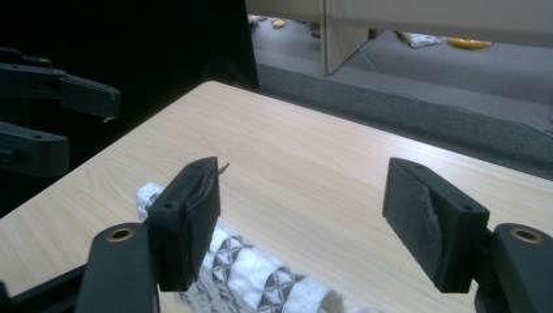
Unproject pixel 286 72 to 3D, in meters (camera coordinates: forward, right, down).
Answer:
(1.904, 0.069, -0.564)

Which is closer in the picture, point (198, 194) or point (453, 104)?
point (198, 194)

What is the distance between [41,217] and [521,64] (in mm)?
2184

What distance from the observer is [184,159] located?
50.6 centimetres

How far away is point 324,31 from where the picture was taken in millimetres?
1619

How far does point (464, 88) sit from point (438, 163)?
1.39m

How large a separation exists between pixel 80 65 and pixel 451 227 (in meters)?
1.19

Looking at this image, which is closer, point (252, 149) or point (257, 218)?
point (257, 218)

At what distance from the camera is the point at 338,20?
5.157 feet

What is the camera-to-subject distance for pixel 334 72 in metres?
1.80

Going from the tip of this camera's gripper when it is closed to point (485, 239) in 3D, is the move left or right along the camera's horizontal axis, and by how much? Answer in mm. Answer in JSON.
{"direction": "right", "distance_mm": 42}

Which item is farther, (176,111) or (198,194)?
(176,111)

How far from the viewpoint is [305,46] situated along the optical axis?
2.12 m

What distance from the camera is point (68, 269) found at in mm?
382

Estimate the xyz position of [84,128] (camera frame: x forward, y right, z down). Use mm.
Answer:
(973, -663, -96)

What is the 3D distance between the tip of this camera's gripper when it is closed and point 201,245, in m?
0.05

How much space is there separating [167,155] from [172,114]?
0.445 ft

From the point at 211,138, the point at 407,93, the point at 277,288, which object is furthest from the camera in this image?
the point at 407,93

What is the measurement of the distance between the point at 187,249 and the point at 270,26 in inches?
106.01

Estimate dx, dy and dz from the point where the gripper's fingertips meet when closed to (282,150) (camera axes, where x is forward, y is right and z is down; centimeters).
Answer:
(37.4, 0.2, -1.6)

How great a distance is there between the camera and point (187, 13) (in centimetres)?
133.3

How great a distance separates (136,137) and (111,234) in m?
0.57

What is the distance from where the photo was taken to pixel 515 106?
1.35 m

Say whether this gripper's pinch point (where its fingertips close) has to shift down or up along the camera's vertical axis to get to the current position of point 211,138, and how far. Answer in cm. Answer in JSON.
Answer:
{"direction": "up", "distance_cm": 4.0}

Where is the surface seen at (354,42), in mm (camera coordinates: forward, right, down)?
(1847, 511, -745)

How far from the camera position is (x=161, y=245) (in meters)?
0.07

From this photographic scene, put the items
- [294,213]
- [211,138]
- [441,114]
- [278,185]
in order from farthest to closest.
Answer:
[441,114]
[211,138]
[278,185]
[294,213]
